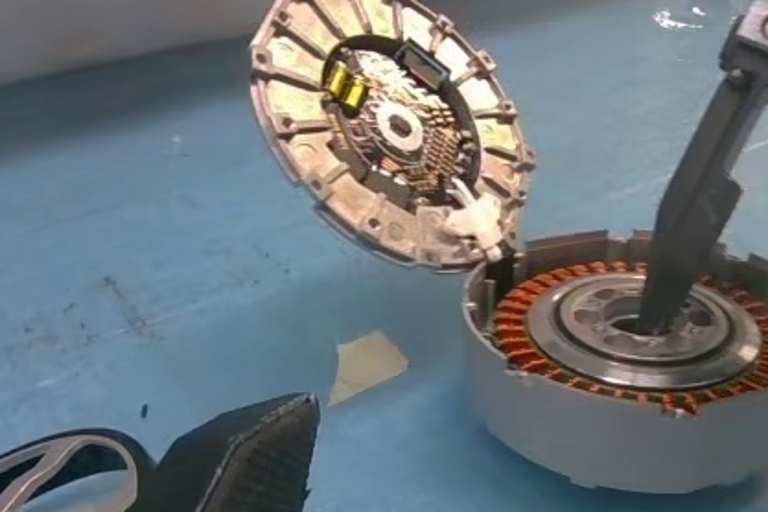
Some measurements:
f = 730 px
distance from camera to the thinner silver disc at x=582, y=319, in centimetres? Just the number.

19.1

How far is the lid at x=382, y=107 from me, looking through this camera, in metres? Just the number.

0.215

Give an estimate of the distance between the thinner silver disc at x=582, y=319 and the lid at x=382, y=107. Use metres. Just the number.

0.089

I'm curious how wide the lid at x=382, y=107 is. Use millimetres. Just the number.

93

